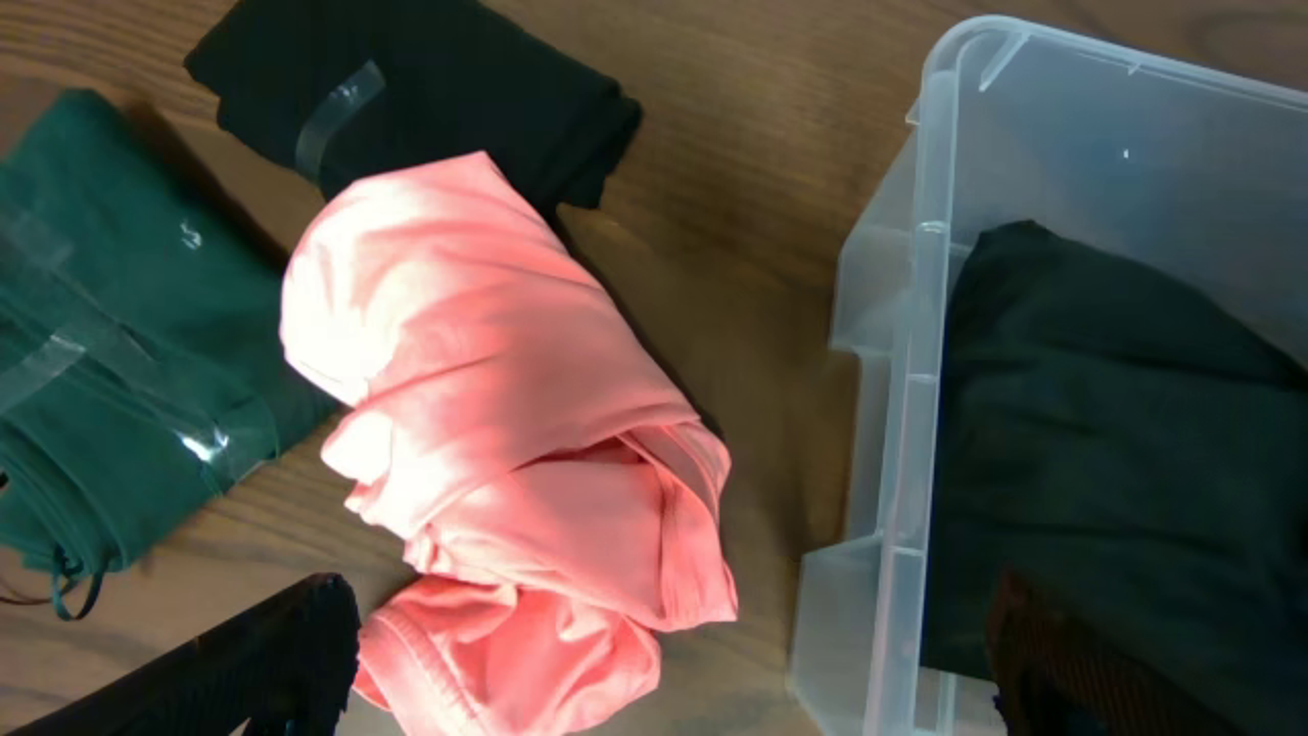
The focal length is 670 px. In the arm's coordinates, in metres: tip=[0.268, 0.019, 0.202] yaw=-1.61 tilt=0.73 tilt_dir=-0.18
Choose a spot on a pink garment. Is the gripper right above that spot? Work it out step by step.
Pink garment: at (524, 446)
Spot straight below the gripper: (601, 572)
Offset right in the image: about -0.031 m
Offset up in the image: about 0.045 m
Image right, in the arm's axes = (cos(yaw), sin(yaw)) = (cos(-1.61), sin(-1.61)) = (-0.039, -0.999)
Image up, in the arm's axes = (-sin(yaw), cos(yaw)) = (0.999, -0.039)
Move = offset right * image right + offset up * image up = -0.031 * (-0.039, -0.999) + 0.045 * (0.999, -0.039) = (0.046, 0.029) m
Target = tip + move = (0.268, 0.019) + (0.046, 0.029) = (0.314, 0.048) m
Distance to move = sqrt(0.046^2 + 0.029^2) = 0.054 m
Lined up (within 0.02 m)? 0.054 >= 0.02, so no
